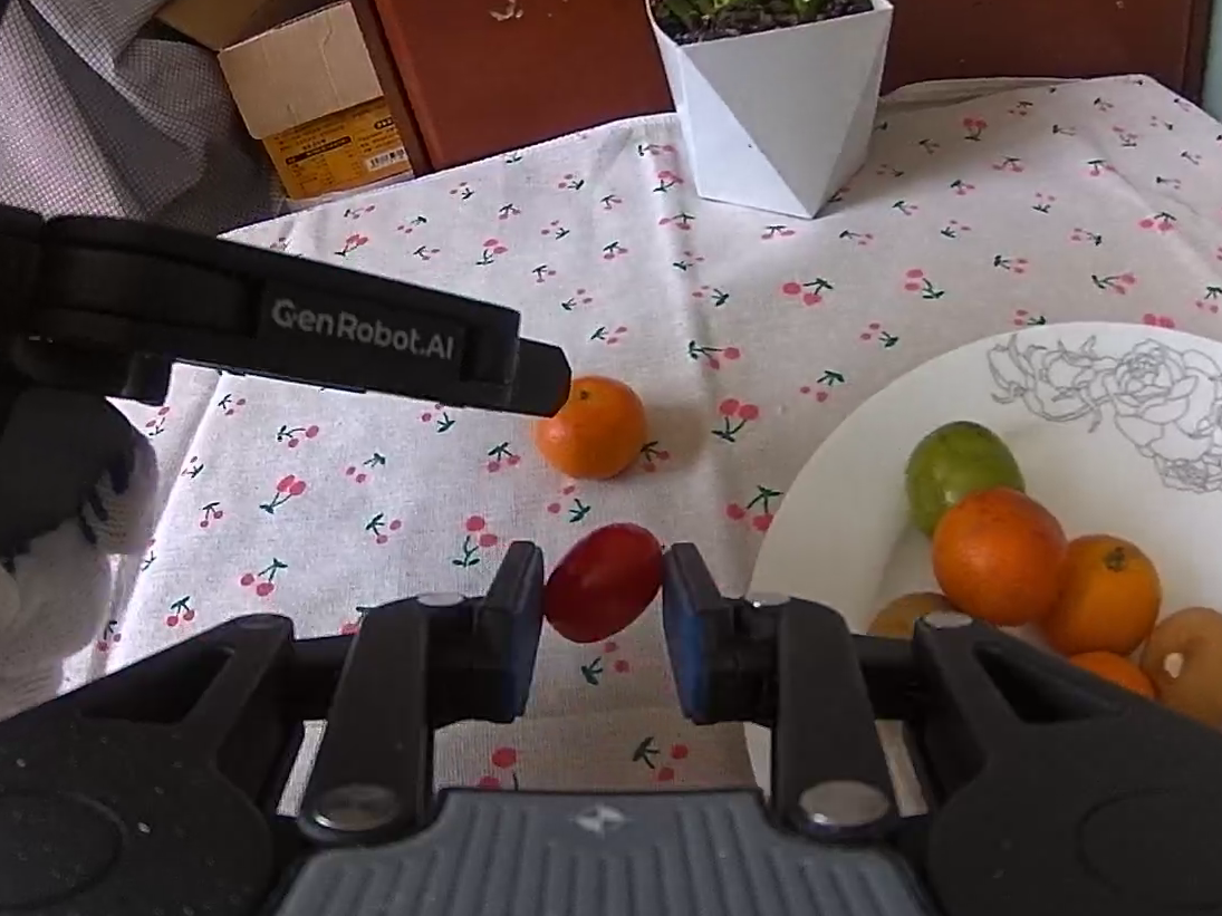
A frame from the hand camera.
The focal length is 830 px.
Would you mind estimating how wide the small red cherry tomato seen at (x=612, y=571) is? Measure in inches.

0.7

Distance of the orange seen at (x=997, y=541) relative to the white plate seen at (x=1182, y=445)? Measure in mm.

99

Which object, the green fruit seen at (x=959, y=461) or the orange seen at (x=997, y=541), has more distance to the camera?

green fruit

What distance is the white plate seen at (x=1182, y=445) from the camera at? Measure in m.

0.199

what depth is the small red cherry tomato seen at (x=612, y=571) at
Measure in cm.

13.9

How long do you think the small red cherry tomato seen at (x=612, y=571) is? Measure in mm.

24

